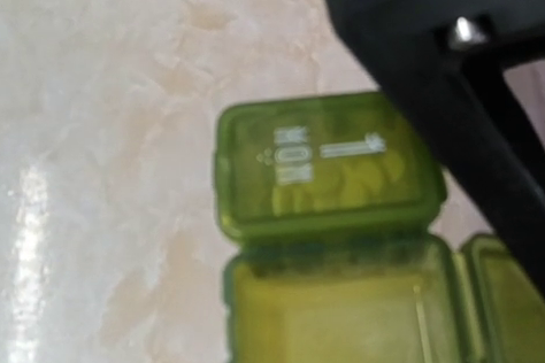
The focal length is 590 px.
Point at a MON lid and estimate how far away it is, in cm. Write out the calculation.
Location: (325, 165)
Edge pixels: (216, 175), (430, 155)
Size in the image = sqrt((430 - 216)**2 + (175 - 155)**2) = 215 px
Actual size ~ 3.5 cm
Depth = focal length * actual size / size in the image = 590 * 3.5 / 215 = 9.6 cm
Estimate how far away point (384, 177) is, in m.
0.09
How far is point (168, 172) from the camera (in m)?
0.22
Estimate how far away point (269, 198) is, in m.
0.09
